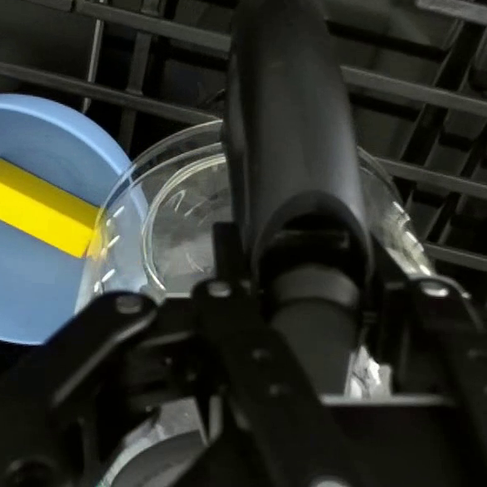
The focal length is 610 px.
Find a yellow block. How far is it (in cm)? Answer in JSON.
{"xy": [17, 197], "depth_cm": 39.5}
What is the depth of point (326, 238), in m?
0.14
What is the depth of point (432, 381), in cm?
10.0
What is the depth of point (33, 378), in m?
0.10
